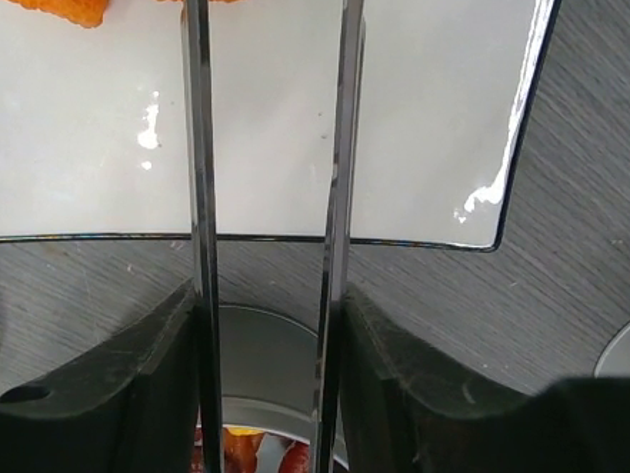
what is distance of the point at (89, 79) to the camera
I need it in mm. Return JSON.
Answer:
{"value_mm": 177}
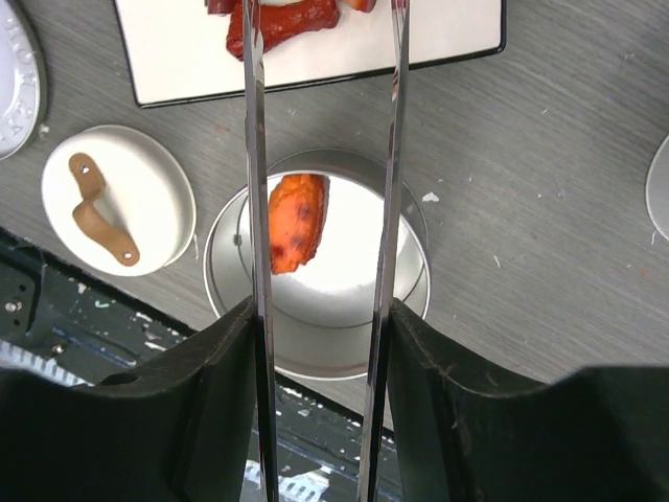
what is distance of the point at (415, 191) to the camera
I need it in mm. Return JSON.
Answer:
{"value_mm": 271}
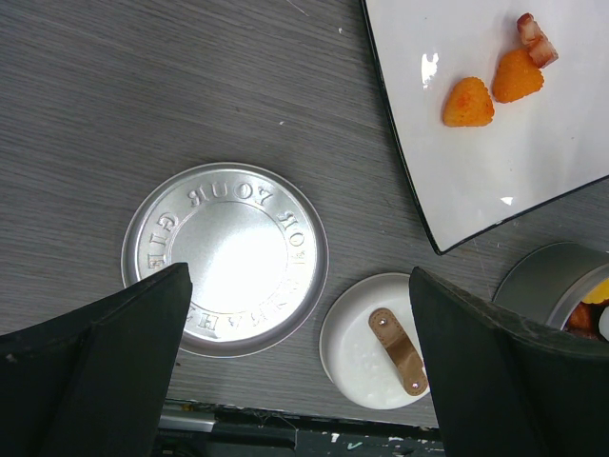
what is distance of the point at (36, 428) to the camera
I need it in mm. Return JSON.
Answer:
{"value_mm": 67}
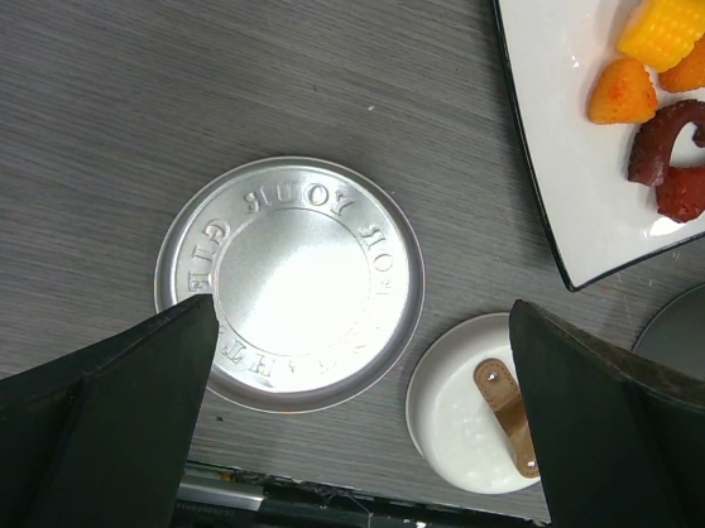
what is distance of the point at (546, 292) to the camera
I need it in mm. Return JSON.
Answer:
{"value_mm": 292}
